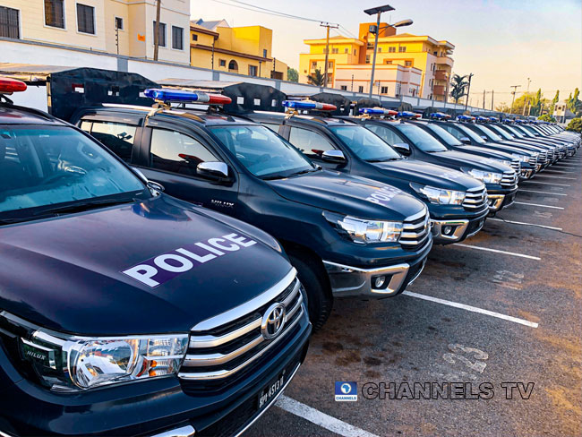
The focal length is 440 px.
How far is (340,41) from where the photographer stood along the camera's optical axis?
64562 millimetres

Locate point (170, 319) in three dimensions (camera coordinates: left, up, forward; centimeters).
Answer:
(49, -41, 176)

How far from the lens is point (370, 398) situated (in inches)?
118

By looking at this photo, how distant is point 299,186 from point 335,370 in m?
1.59

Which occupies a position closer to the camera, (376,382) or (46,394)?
(46,394)

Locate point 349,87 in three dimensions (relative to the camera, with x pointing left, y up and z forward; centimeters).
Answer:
(-757, 1692, 5634)

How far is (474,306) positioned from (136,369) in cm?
380

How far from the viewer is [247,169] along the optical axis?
155 inches

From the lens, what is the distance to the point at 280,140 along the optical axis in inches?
192

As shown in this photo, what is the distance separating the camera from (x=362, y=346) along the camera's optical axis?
366cm

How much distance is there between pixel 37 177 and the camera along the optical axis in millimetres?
2613

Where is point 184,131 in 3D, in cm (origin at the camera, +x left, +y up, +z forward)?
(100, 82, 409)

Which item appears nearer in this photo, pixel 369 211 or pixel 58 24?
pixel 369 211

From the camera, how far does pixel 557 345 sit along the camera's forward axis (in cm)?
384

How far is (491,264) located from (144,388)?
5.38m

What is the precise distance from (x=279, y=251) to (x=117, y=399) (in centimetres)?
131

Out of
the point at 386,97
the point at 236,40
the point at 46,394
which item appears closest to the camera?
the point at 46,394

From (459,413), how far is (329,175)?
254 cm

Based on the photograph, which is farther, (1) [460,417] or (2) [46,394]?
(1) [460,417]

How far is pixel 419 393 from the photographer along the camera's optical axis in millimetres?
3076

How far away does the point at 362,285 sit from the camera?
3473 mm

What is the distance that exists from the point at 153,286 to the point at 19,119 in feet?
5.87

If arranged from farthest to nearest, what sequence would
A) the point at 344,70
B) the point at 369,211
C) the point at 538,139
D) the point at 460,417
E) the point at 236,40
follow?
the point at 344,70, the point at 236,40, the point at 538,139, the point at 369,211, the point at 460,417
